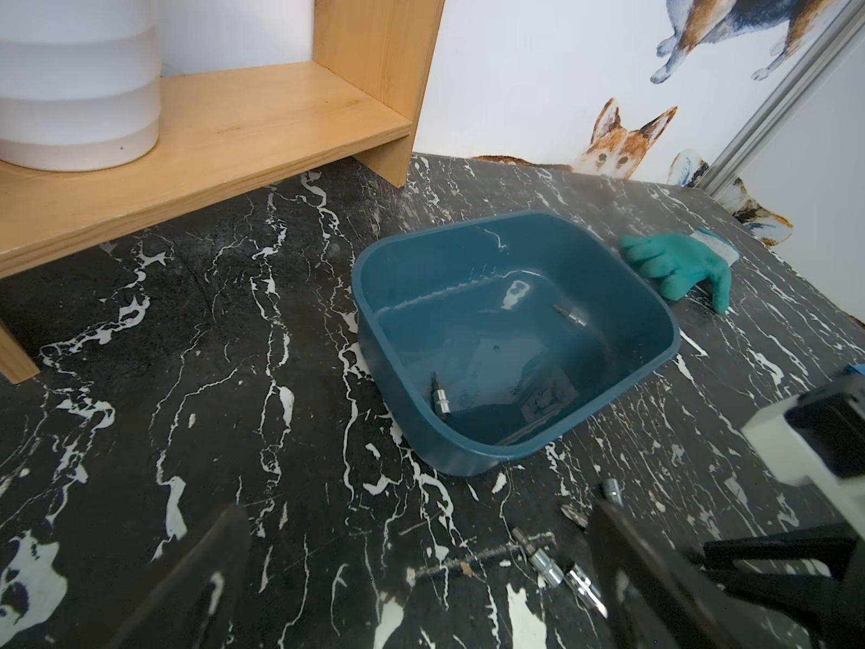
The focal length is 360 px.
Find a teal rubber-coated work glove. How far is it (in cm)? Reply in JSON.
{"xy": [679, 260], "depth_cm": 45.5}
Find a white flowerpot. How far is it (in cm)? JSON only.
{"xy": [41, 73], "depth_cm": 16.9}
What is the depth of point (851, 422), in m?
0.162
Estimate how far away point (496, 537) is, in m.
0.218
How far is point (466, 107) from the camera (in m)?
0.500
